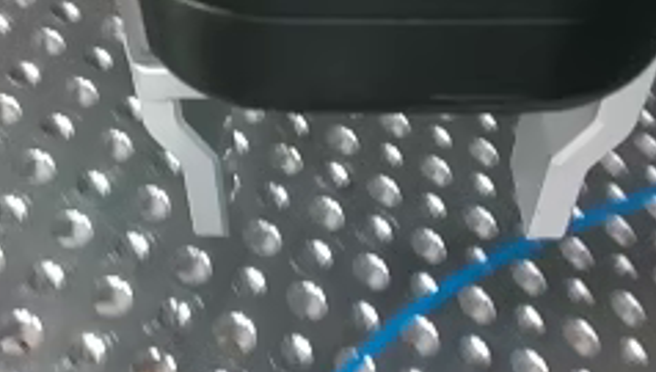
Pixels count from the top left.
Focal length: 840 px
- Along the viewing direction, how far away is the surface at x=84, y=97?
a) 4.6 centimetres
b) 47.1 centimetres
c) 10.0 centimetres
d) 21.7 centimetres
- d) 21.7 centimetres
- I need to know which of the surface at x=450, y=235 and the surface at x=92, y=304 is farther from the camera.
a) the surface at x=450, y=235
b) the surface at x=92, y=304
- a) the surface at x=450, y=235
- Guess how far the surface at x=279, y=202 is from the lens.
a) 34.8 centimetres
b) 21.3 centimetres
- b) 21.3 centimetres
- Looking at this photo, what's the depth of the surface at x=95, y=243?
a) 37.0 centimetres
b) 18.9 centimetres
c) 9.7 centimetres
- b) 18.9 centimetres
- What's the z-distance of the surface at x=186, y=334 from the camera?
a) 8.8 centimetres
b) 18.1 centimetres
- b) 18.1 centimetres
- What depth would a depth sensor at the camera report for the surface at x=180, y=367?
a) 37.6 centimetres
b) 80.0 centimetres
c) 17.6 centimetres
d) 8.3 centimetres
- c) 17.6 centimetres
